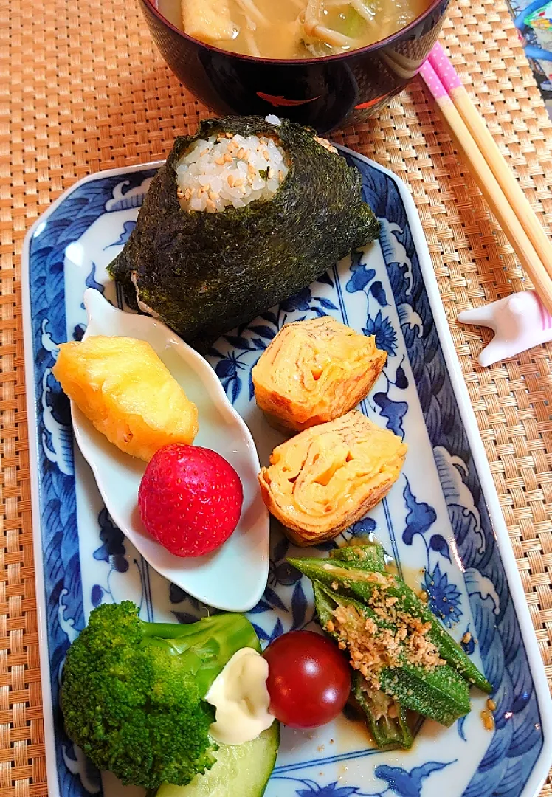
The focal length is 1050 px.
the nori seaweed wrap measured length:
8.3 centimeters
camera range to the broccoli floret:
29.4 centimeters
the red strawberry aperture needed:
3.1 centimeters
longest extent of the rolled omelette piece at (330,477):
4.4 centimeters
